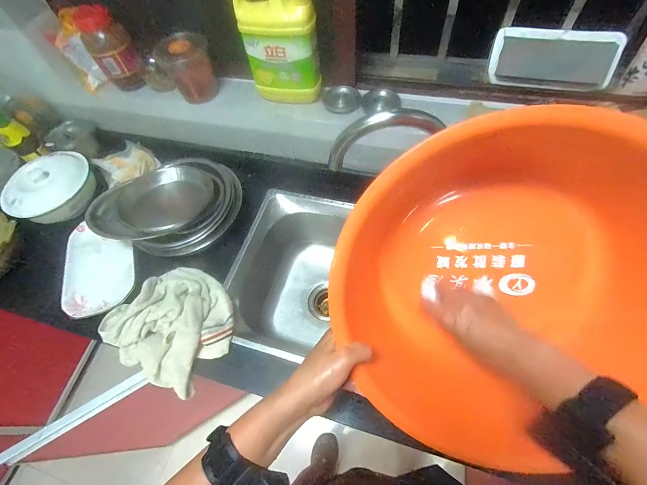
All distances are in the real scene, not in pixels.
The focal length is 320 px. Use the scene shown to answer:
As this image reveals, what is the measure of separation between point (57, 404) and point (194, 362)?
1.020 m

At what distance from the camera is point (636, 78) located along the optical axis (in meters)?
0.639

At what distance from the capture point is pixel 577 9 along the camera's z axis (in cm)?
63.0

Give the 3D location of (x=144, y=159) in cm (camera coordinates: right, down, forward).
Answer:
(-50.3, -23.3, 88.2)

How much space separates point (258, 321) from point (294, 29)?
0.648 meters

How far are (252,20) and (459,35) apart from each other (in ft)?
1.552

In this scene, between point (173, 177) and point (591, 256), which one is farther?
point (173, 177)

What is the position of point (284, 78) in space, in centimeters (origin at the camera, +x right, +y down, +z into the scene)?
(-8.3, -34.4, 66.1)

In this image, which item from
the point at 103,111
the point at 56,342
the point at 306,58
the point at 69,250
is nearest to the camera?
the point at 306,58

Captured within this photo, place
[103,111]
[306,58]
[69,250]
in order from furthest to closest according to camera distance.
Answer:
[103,111], [69,250], [306,58]

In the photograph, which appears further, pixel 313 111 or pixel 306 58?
pixel 313 111

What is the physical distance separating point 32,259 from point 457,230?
3.347 ft

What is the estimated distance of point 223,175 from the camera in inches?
29.80

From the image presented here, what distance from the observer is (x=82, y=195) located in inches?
32.61

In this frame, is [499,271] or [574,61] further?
[574,61]

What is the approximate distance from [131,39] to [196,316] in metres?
0.650

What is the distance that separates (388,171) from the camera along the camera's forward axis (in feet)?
0.990

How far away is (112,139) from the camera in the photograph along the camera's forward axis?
3.068ft

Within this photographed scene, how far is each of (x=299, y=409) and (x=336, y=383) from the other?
0.044 metres

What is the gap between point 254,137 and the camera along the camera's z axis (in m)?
0.815

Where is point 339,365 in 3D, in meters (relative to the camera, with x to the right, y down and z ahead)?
(0.017, 0.126, 0.321)

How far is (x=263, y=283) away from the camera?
0.817 m

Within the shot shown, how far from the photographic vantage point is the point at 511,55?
68.7 centimetres
